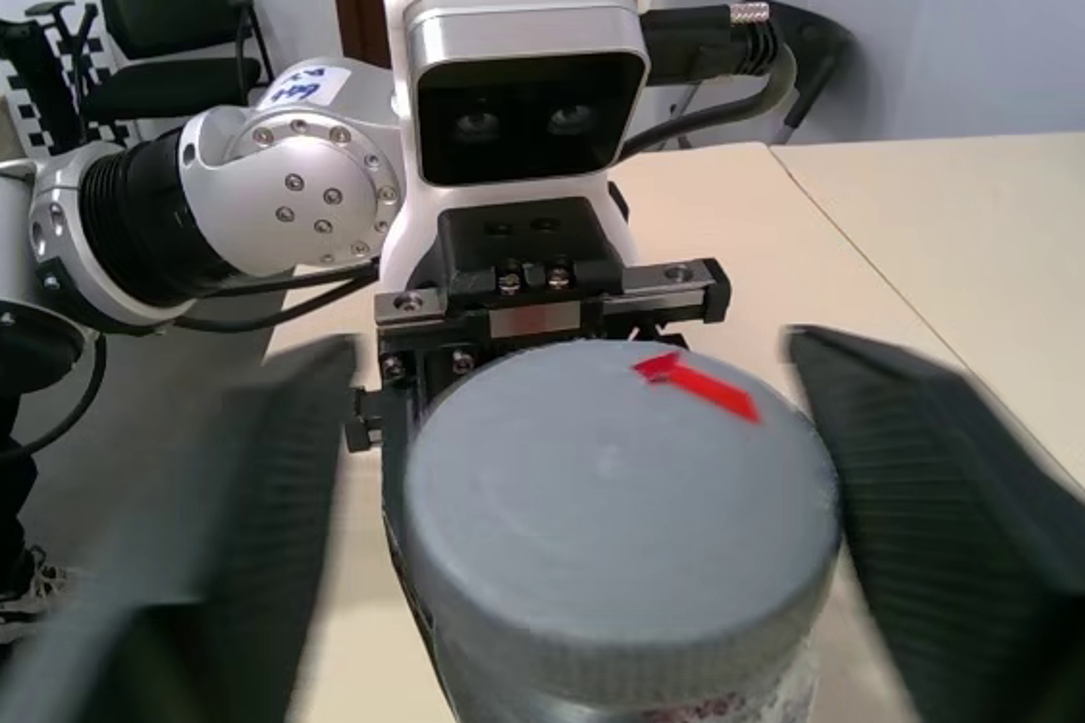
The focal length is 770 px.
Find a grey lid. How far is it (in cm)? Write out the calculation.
Location: (627, 540)
Endpoints: (409, 522), (837, 522)
Size in pixels = 837 - 409 = 428 px
Actual size ≈ 4.3 cm
Distance = focal length * actual size / size in pixels = 770 * 4.3 / 428 = 7.7 cm
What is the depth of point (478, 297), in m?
0.157
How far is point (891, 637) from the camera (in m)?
0.072
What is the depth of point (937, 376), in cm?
7.5
